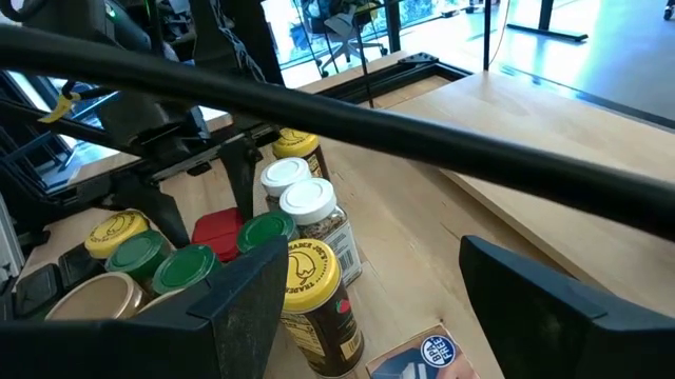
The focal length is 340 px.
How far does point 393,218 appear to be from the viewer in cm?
38.1

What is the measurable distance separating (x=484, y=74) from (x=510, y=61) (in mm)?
2438

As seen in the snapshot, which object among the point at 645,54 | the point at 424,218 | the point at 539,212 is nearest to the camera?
the point at 539,212

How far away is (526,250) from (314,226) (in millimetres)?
198

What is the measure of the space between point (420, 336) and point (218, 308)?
17.9 centimetres

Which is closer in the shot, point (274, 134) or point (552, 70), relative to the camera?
point (274, 134)

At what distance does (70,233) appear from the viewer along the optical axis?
19.63 inches

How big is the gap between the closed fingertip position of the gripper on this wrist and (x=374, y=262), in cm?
23.6

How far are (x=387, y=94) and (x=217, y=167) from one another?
33.2cm

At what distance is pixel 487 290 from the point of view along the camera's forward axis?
0.089m

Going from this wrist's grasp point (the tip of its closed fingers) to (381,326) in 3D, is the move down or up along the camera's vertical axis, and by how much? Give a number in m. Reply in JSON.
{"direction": "down", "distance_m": 0.095}

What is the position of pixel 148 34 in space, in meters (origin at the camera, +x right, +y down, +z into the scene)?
(-0.170, -0.137, 0.294)

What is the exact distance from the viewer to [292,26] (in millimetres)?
2987

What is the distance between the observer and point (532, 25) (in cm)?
291.6

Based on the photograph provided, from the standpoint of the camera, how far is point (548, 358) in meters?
0.067

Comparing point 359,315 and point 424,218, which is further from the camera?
point 424,218

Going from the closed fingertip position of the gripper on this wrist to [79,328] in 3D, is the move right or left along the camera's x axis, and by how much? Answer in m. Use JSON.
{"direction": "left", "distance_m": 0.037}

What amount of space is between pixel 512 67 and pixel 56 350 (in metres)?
2.887

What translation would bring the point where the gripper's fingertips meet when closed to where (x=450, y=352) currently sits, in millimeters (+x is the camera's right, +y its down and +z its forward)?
(52, 76, 90)

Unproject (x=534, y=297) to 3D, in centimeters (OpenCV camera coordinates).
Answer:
(4.0, 2.2, 7.1)

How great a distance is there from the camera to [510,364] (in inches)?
3.14

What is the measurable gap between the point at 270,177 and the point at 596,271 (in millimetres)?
256

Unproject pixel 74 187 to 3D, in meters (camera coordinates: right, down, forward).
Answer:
(-0.456, -0.006, 0.571)

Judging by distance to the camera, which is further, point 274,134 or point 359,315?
point 274,134

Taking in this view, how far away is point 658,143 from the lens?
1.056ft

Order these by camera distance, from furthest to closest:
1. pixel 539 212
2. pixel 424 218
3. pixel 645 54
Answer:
pixel 645 54, pixel 424 218, pixel 539 212

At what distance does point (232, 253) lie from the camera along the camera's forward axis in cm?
27.6
